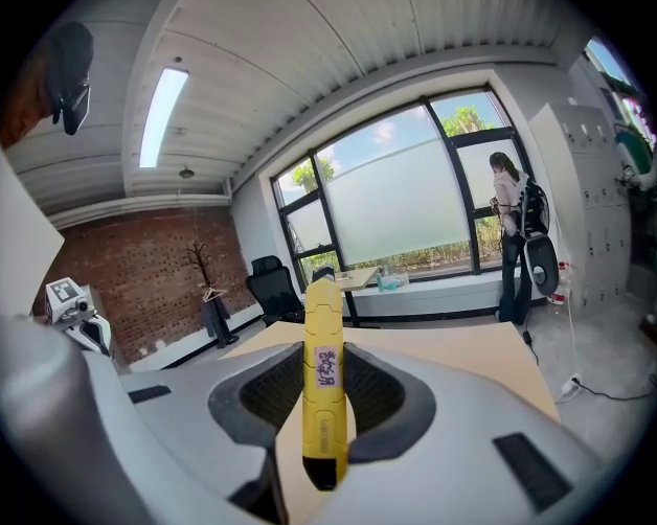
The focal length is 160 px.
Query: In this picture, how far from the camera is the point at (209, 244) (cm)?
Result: Roughly 256.6cm from the viewpoint.
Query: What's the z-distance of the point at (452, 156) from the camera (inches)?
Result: That's 53.9in.
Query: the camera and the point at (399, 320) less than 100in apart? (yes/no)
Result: yes
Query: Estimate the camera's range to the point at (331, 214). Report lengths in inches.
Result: About 90.4in from the camera.
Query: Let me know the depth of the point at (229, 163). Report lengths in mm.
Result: The camera is 2197mm from the point at (229, 163).
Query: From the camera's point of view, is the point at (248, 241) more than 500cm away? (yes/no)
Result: no
